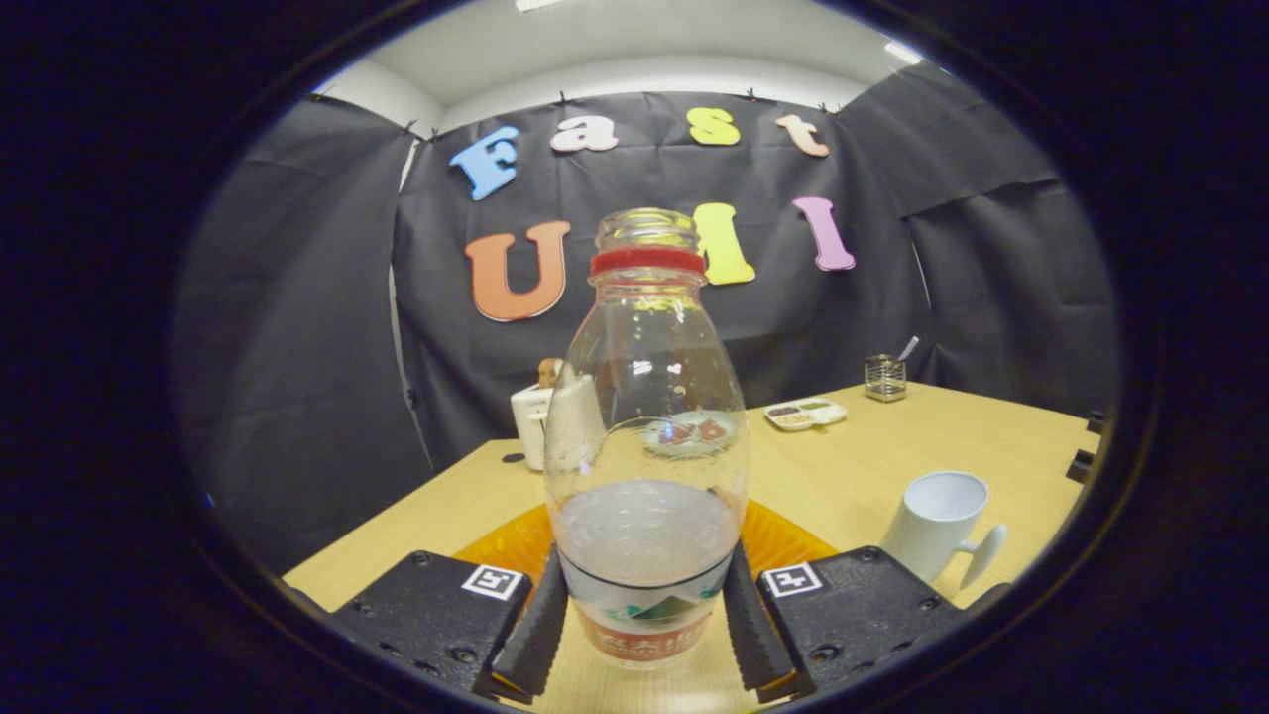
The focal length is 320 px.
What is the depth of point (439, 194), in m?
0.759
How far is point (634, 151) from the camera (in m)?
0.806
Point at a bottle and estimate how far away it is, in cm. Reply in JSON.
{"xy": [645, 417], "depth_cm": 7.4}
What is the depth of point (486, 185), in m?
0.786
